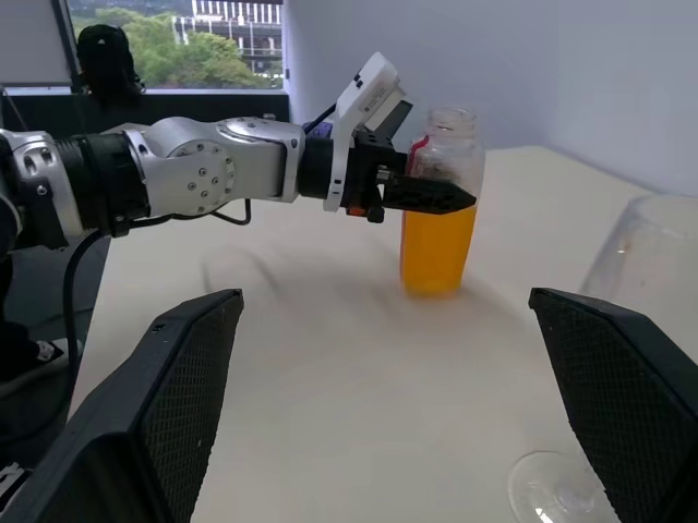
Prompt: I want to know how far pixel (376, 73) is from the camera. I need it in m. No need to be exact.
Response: The distance between the lens and pixel (376, 73) is 0.30 m.

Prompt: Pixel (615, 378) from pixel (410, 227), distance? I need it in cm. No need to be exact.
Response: distance from pixel (615, 378) to pixel (410, 227) is roughly 31 cm

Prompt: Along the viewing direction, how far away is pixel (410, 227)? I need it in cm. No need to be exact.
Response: Along the camera's viewing axis, pixel (410, 227) is 38 cm out.

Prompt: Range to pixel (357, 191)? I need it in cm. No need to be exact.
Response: The depth of pixel (357, 191) is 35 cm.

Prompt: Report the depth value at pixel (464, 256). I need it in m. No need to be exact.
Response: Seen from the camera, pixel (464, 256) lies at a depth of 0.39 m.

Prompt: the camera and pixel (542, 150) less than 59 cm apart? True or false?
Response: False.

